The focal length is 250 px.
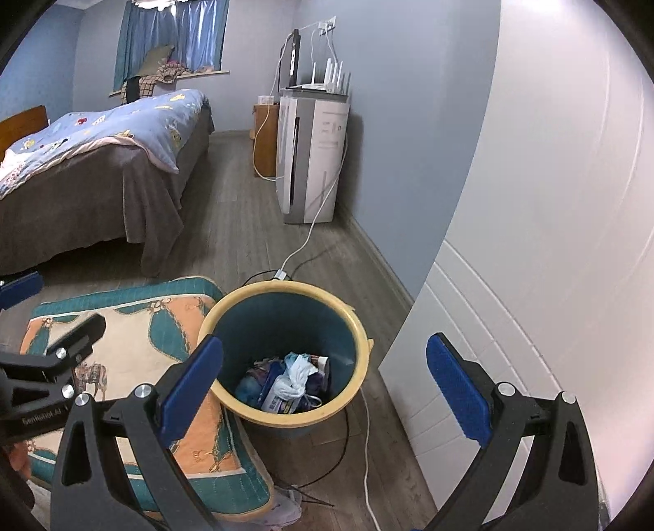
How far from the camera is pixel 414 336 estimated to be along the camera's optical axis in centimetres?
45.4

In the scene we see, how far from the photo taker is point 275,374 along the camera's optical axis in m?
0.467

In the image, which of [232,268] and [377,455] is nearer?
[377,455]

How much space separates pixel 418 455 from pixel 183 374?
0.572 meters

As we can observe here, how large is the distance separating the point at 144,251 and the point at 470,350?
96.4 cm

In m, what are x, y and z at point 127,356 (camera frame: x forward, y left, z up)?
(0.307, 0.336, -0.153)

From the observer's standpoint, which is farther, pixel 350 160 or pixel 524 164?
pixel 350 160

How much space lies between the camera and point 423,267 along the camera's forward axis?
0.679m

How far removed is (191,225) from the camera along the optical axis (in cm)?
105.0

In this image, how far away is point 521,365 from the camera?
22.3 cm

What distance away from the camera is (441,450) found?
34.9 centimetres

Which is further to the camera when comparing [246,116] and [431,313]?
[246,116]

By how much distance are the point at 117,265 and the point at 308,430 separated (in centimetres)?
94.2

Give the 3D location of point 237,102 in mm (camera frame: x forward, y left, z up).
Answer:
(2503, 1098, 2011)

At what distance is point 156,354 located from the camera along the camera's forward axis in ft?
1.059

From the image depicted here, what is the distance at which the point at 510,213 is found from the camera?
24.0cm

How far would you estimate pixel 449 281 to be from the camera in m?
0.359

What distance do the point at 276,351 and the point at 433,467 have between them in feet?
1.438

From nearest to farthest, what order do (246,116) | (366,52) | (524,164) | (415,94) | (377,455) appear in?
(524,164) < (377,455) < (415,94) < (366,52) < (246,116)

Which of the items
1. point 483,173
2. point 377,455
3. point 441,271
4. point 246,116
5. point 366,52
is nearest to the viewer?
point 483,173

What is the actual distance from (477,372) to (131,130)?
99.2 centimetres

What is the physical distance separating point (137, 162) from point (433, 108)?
34.71 inches

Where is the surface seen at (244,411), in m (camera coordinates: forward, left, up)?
(0.262, 0.100, -0.178)
